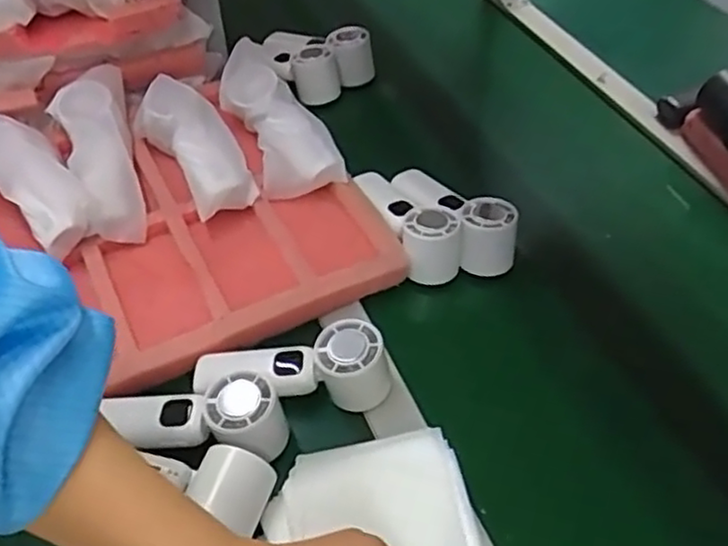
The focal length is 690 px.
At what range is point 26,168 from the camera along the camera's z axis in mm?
634

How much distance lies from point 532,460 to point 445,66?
2.518ft

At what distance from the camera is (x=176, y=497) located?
350 millimetres

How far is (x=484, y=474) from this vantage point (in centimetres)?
62.9

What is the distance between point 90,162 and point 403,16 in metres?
0.82

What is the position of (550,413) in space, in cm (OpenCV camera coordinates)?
(17.2, 12.9, 63.5)

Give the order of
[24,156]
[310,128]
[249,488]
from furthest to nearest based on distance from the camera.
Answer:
[310,128], [24,156], [249,488]

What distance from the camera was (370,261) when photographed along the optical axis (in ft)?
2.04

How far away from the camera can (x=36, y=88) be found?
71.6cm

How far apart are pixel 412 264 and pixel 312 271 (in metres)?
0.10

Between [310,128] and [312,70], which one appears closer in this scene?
[310,128]

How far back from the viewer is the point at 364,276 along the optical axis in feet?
2.01

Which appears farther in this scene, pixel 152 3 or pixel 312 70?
pixel 312 70

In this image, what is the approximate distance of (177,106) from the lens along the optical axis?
27.25 inches

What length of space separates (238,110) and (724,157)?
53.5cm

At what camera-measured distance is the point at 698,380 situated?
59.0 centimetres

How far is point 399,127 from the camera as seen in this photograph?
958 mm

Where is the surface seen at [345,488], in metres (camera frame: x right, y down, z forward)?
(-0.014, 0.154, 0.493)

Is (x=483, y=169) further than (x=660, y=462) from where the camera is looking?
Yes

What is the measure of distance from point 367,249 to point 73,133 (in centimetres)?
31.5

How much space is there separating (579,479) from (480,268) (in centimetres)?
20.5

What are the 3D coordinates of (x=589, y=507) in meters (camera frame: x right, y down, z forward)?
(0.192, 0.200, 0.587)

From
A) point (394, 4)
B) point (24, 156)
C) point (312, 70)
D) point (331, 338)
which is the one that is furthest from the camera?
point (394, 4)
